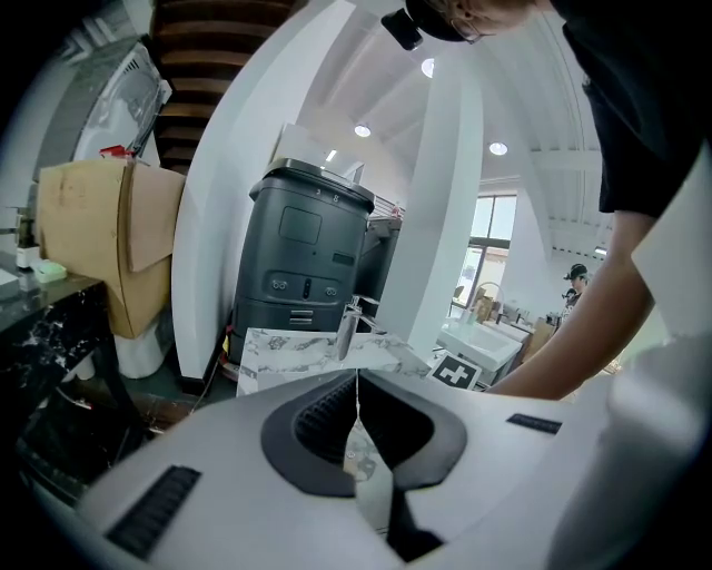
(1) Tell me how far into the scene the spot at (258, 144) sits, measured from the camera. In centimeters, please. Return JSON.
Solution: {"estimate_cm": 72.6}
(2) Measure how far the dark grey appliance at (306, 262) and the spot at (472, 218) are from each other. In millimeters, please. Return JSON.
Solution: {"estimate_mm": 732}
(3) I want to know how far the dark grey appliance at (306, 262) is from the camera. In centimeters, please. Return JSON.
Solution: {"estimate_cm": 66.9}
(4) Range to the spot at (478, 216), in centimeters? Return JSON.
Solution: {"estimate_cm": 486.1}
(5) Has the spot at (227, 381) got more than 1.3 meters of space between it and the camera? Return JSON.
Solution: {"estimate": false}
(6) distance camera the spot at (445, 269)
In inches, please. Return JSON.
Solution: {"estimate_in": 23.9}
